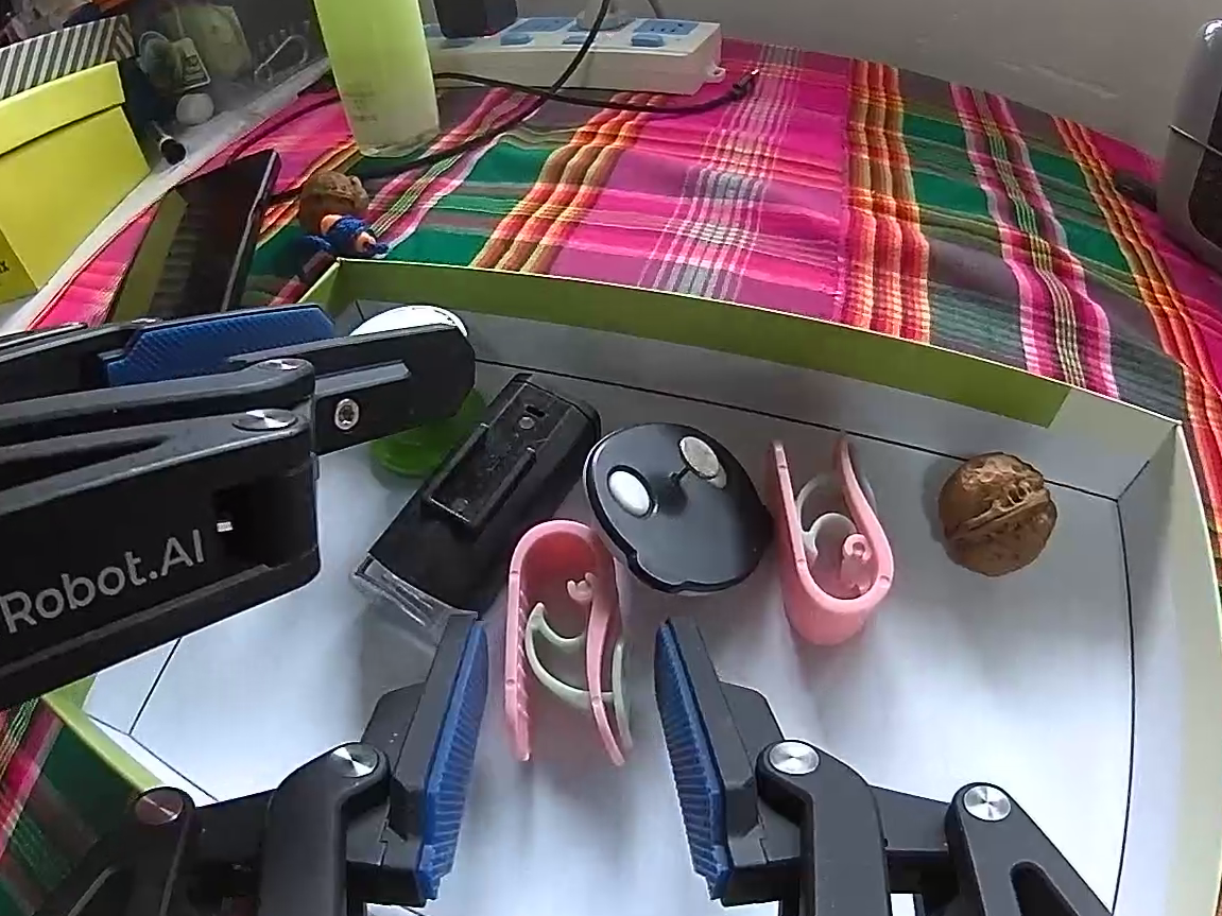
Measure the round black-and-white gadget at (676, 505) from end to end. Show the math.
Actual size ≈ 4.0 cm
Edge pixels: (623, 428), (732, 586)
Size in the image = sqrt((732 - 623)^2 + (586 - 428)^2) = 192 px
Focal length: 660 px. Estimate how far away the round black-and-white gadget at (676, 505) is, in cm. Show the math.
Depth = focal length * actual size / size in the image = 660 * 4.0 / 192 = 13.8 cm
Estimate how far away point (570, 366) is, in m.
0.180
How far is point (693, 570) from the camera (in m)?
0.126
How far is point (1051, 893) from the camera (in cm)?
4.6
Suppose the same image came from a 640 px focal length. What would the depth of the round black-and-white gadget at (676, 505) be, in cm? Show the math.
Depth = focal length * actual size / size in the image = 640 * 4.0 / 192 = 13.3 cm
